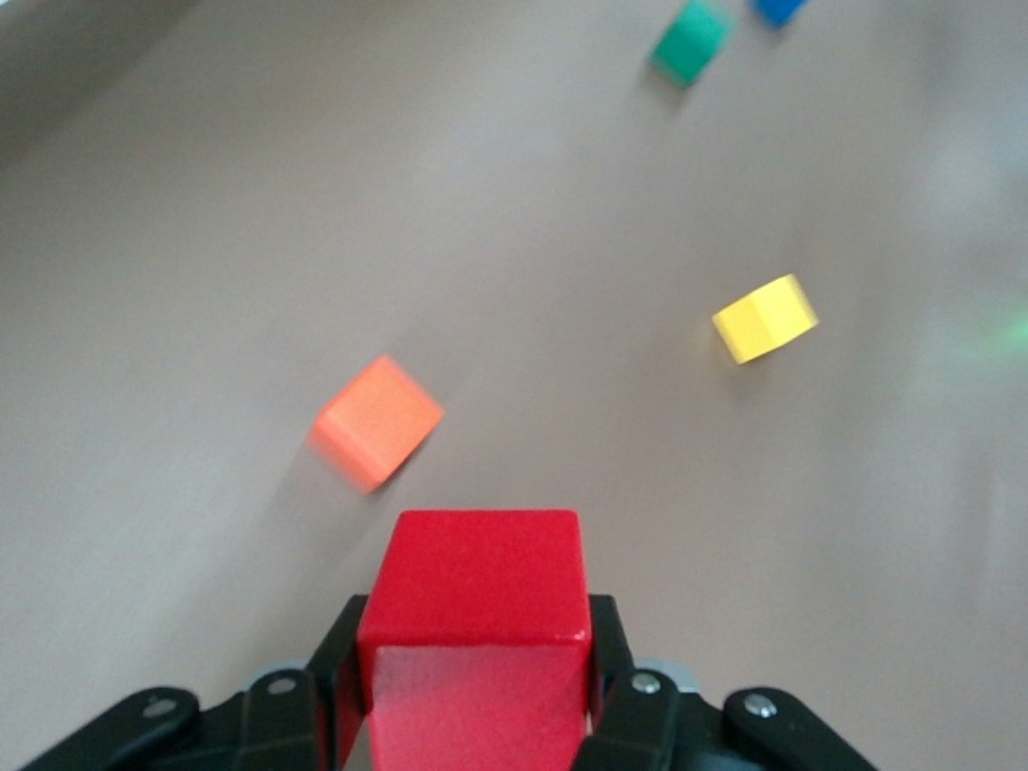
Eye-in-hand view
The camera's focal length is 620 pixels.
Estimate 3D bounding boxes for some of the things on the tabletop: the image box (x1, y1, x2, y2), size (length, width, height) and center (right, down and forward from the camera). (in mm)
1. orange cube: [308, 355, 443, 493], [60, 50, 43], [-83, 26, 359] mm

